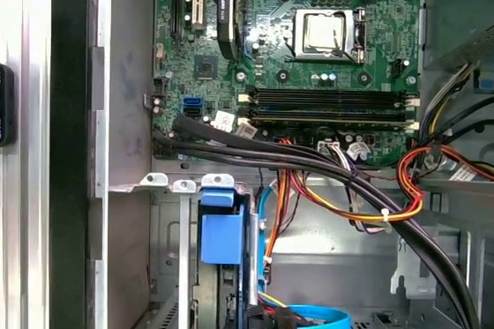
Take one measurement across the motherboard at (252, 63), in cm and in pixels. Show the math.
Real size ≈ 24.3 cm
Edge pixels: (153, 61), (417, 67)
Apparent size = √((417 - 153)² + (67 - 61)²) = 264 px
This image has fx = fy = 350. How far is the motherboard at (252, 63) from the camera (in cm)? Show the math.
Distance from the camera = focal length · real size / apparent size = 350 · 24.3 / 264 = 32.2 cm
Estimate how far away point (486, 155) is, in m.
0.33
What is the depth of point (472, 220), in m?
0.24
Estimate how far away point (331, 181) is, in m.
0.34
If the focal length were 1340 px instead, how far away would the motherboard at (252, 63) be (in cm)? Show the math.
Distance from the camera = focal length · real size / apparent size = 1340 · 24.3 / 264 = 123.3 cm
